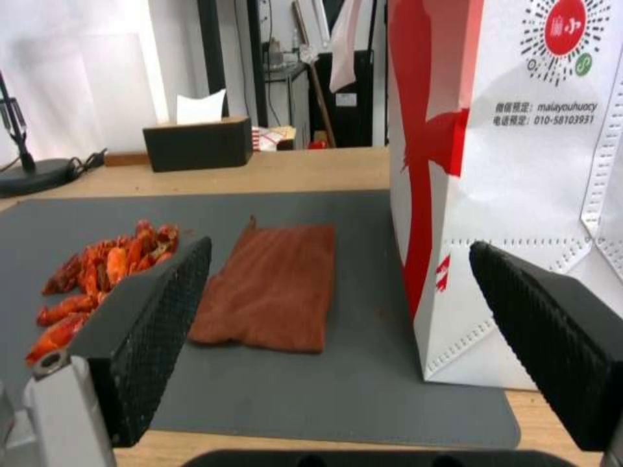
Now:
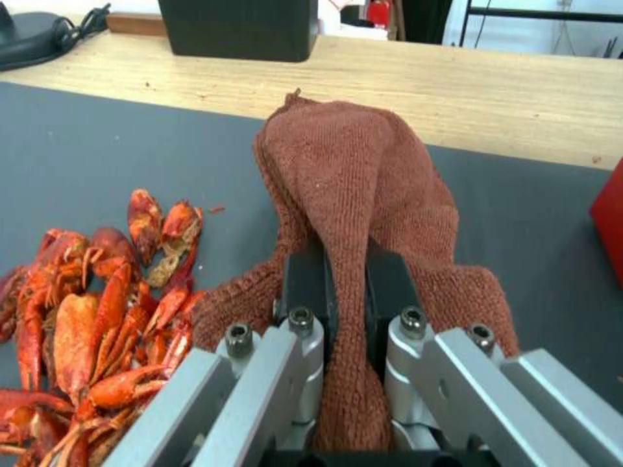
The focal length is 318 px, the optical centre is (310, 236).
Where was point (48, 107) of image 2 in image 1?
[69, 206]
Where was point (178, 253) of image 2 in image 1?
[166, 245]
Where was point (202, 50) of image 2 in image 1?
[174, 167]
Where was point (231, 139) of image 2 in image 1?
[195, 204]
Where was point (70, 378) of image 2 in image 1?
[116, 277]
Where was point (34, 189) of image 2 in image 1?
[69, 239]
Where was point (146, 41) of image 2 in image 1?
[133, 168]
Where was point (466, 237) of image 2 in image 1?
[327, 221]
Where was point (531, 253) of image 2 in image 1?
[359, 222]
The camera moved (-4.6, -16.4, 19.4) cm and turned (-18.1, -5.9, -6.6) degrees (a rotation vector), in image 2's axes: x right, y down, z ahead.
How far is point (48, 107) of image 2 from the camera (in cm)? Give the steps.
Match in image 1: (69, 206)
Lens distortion: small, but non-square pixels can throw off triangulation
Depth ~ 41.6 cm
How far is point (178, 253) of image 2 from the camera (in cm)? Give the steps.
Match in image 1: (166, 245)
Lens distortion: small
Without the rotation = (166, 245) rotated by (18.1, 5.9, 6.6) degrees = (204, 129)
Disparity in y = 129 - 253 = -124 px
Pixels from centre = 129 - 236 = -107 px
Depth = (focal length * move down - pixels from centre * move ahead) / disparity = (318 * (-16.4) - (-107) * 19.4) / (-124) = (-5215.2 - (-2075.8)) / (-124) = -3139.4 / (-124) = 25.3 cm
